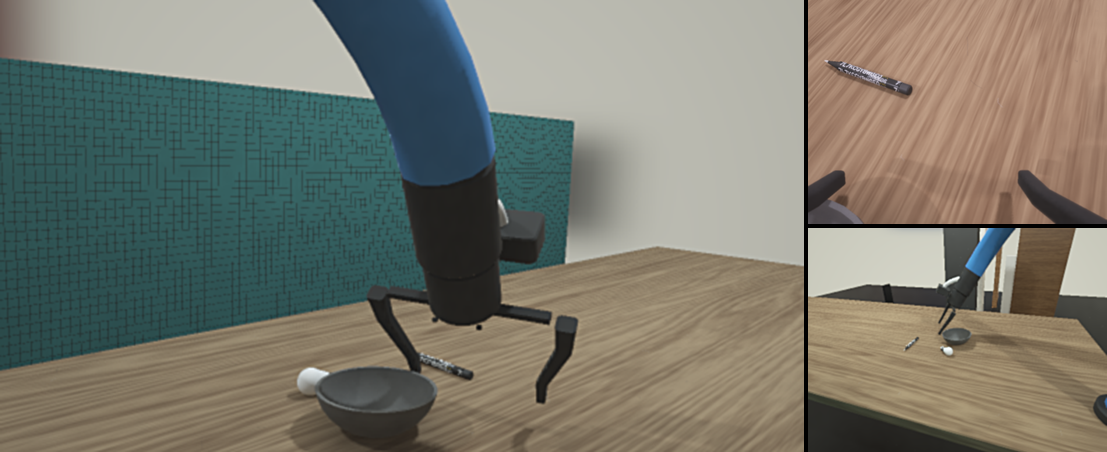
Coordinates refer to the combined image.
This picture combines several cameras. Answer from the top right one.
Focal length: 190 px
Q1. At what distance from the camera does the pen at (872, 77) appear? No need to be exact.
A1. about 17cm

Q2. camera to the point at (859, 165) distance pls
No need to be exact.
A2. about 15cm

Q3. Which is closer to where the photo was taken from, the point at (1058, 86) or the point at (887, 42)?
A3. the point at (1058, 86)

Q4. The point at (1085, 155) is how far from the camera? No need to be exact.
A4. about 15cm

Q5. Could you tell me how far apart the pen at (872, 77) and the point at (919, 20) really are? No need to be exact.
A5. about 9cm

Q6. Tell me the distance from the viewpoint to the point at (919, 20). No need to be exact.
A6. about 22cm

